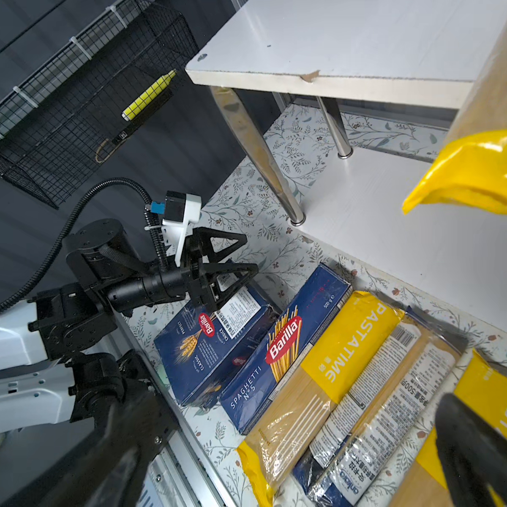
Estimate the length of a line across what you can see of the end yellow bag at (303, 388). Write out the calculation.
Real size ≈ 8.2 cm
Edges: (285, 376), (333, 409)
Apparent size = √((333 - 285)² + (409 - 376)²) = 58 px
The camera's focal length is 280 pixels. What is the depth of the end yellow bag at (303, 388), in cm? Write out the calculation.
Distance = focal length · real size / apparent size = 280 · 8.2 / 58 = 39.6 cm
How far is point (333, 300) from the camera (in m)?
0.453
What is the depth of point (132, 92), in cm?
50.2
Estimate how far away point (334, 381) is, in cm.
40.1
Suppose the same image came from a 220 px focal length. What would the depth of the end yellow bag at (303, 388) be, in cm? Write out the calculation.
Distance = focal length · real size / apparent size = 220 · 8.2 / 58 = 31.1 cm
